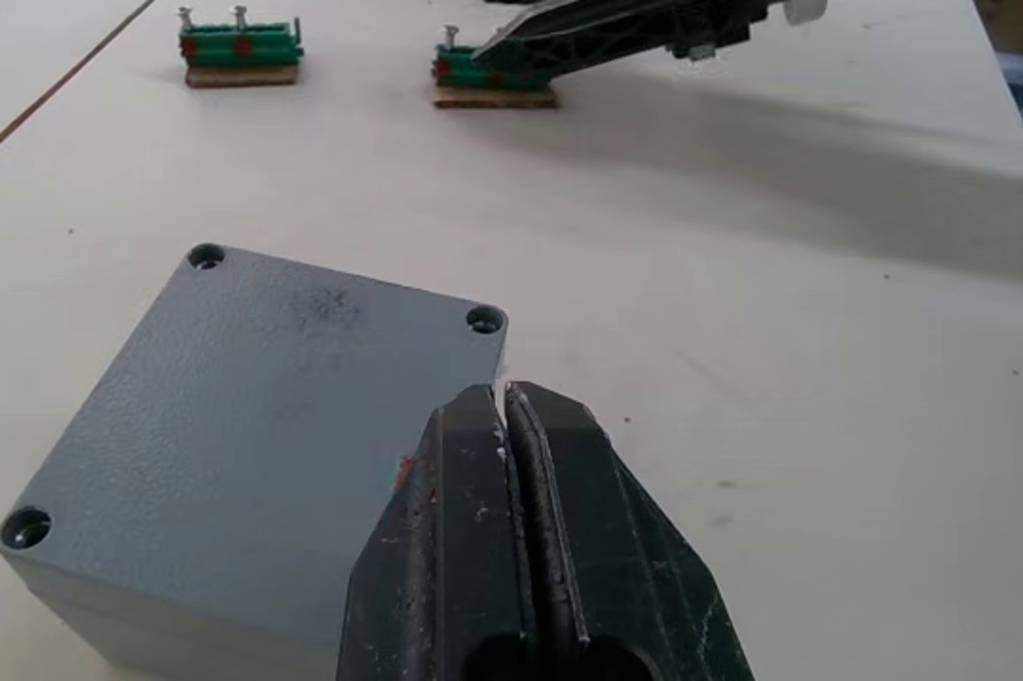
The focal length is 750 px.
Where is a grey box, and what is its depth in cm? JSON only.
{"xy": [190, 528], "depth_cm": 12.1}
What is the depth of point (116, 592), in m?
0.116
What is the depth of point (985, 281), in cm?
25.1
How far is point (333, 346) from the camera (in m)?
0.148
